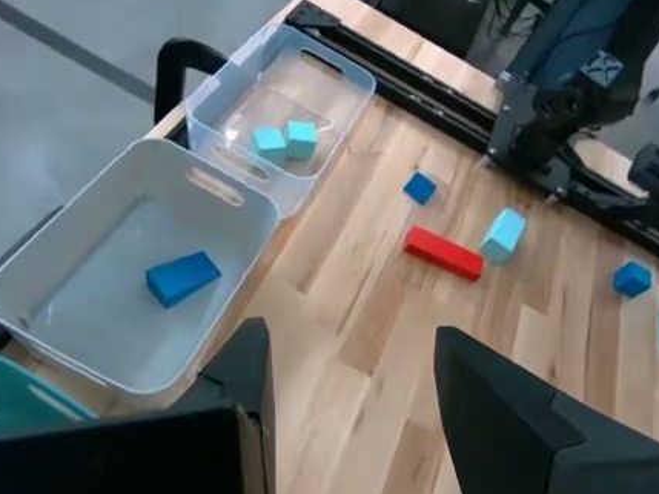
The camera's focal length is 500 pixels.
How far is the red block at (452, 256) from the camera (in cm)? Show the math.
Actual size ≈ 9.4 cm
Edge pixels: (406, 236), (482, 270)
Size in the image = √((482 − 406)² + (270 − 236)²) = 83 px
Depth = focal length × actual size / size in the image = 500 × 9.4 / 83 = 56.6 cm
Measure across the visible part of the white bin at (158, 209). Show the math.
Actual size ≈ 15.0 cm
Edge pixels: (57, 215), (218, 317)
Size in the image = √((218 − 57)² + (317 − 215)²) = 191 px
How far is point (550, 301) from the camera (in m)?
0.585
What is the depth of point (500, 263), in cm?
58.8
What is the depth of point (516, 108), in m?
0.723
